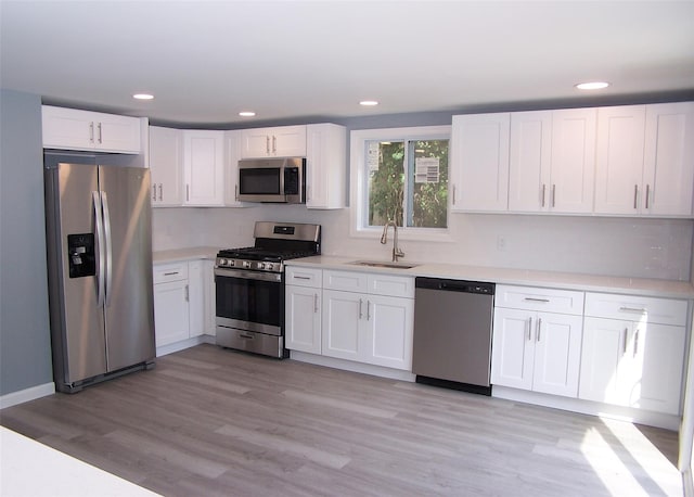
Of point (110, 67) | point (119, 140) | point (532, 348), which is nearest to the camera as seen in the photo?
point (110, 67)

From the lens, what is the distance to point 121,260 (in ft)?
14.1

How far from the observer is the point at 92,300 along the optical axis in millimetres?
4086

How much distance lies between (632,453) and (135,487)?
10.1 feet

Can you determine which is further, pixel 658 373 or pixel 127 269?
pixel 127 269

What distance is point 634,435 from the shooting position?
345 cm

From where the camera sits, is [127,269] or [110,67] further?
[127,269]

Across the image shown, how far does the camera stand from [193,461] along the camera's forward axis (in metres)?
3.04

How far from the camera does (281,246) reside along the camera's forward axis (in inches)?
219

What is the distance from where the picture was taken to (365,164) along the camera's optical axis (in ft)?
17.0

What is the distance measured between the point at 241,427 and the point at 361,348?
1.36 meters

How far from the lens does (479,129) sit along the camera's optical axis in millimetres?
4250

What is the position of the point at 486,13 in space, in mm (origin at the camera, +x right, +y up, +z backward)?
(571, 963, -2160)

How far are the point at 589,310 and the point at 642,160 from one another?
1.13 meters

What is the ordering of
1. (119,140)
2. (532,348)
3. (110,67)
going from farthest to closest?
(119,140)
(532,348)
(110,67)

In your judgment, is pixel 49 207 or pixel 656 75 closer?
pixel 656 75

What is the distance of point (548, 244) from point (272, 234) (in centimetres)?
278

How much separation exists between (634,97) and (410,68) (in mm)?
1923

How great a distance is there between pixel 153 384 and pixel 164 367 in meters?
0.46

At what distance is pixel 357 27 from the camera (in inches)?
92.9

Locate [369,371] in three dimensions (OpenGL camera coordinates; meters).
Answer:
(0.19, -1.07, -4.60)

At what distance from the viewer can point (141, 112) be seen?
484 centimetres

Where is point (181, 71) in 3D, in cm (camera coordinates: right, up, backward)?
(-101, 108, -321)
